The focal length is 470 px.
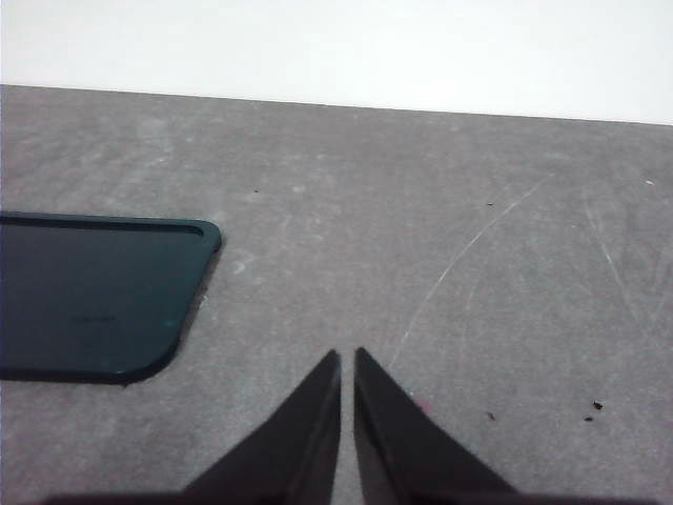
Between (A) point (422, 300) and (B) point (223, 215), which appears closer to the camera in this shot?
(A) point (422, 300)

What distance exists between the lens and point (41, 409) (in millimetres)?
238

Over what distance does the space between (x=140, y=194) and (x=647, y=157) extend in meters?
0.59

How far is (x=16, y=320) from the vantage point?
284mm

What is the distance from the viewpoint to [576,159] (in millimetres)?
572

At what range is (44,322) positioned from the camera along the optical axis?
11.20 inches

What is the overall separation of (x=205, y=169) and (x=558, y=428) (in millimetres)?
388

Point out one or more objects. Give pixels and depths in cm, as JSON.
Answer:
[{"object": "flat black plate", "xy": [95, 300], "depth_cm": 30.4}]

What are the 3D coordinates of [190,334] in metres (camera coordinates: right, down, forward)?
(-0.093, 0.050, 0.288)

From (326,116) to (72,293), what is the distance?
0.43 metres

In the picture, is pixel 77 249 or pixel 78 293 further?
pixel 77 249

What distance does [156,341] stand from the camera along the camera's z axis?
274 mm

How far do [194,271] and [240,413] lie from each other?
4.85 inches

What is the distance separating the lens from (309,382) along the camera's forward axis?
0.10 metres

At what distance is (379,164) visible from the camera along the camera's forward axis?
523mm

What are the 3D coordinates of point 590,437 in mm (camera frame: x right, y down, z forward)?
(126, 96, 245)

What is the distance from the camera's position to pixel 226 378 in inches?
10.32

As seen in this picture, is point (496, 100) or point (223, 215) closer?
point (223, 215)
